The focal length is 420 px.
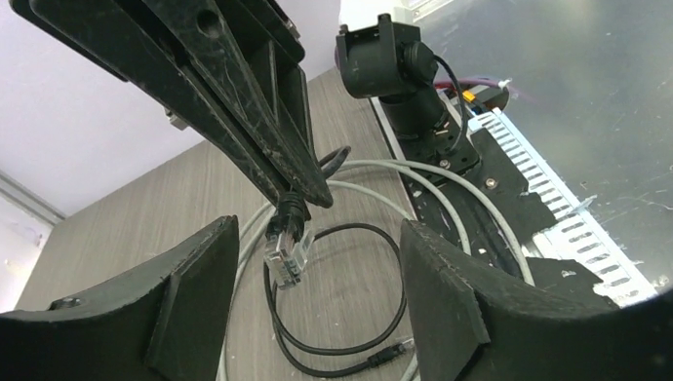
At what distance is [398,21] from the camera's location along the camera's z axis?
399 millimetres

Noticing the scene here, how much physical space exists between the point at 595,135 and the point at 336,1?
46.1 centimetres

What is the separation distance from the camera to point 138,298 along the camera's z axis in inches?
2.94

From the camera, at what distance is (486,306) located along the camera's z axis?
7.3 centimetres

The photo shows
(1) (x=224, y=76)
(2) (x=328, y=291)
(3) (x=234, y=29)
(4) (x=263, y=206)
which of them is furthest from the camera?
(4) (x=263, y=206)

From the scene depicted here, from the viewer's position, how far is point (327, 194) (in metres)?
0.168

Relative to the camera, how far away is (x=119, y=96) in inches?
29.03

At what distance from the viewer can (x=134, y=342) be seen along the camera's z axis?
6.5 centimetres

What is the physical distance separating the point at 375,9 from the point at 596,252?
0.285 m

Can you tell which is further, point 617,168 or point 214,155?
point 214,155

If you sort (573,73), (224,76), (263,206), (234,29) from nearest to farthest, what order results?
(224,76) < (234,29) < (573,73) < (263,206)

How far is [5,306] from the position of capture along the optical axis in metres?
0.731

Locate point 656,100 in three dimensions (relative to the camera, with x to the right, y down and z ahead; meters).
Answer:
(0.296, -0.083, 0.390)

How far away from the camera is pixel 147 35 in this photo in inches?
5.62

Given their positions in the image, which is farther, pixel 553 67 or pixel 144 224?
pixel 144 224

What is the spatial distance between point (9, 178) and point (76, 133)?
0.612ft

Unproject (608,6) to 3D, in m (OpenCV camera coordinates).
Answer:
(0.325, -0.221, 0.501)

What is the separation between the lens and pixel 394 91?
42.3 cm

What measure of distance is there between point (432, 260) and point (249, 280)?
1.378 feet

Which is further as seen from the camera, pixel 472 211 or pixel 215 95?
pixel 472 211

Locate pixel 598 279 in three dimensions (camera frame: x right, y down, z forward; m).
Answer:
(0.194, 0.066, 0.318)

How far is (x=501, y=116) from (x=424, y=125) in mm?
84

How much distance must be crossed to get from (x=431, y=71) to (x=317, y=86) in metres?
0.321
